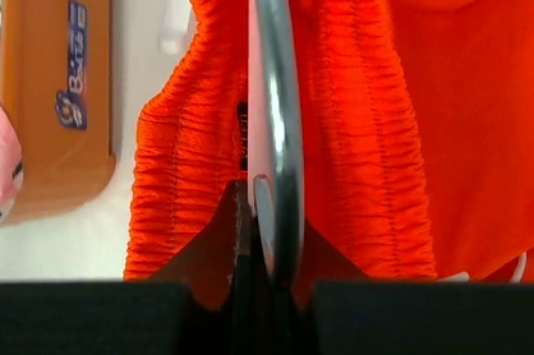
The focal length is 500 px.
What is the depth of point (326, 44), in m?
0.167
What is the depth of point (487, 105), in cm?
38.9
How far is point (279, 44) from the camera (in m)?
0.087
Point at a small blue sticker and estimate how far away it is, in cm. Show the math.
Location: (72, 101)
Edges: (70, 128), (72, 0)
Size in the image = sqrt((72 - 70)^2 + (128 - 0)^2) = 128 px
Physical size ≈ 11.8 cm
Depth = focal length * physical size / size in the image = 500 * 11.8 / 128 = 46.1 cm
